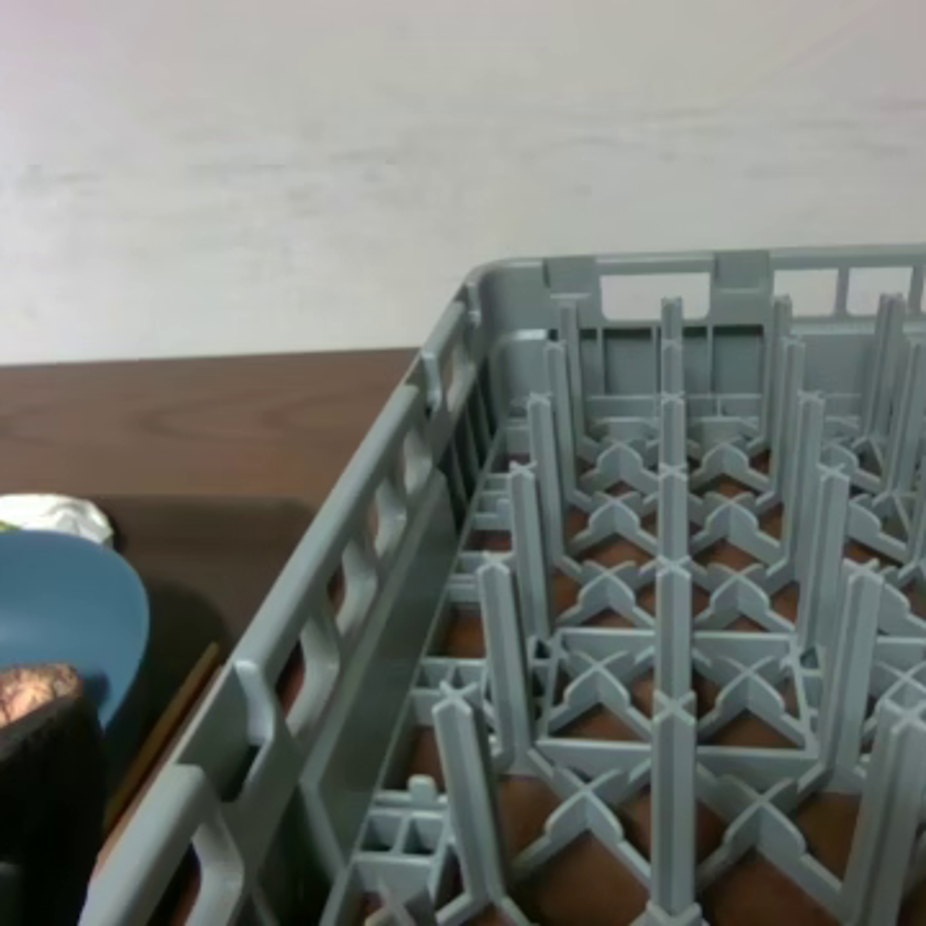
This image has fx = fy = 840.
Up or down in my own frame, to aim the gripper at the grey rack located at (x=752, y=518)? Down
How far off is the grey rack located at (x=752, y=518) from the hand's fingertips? Roughly 29.5 cm
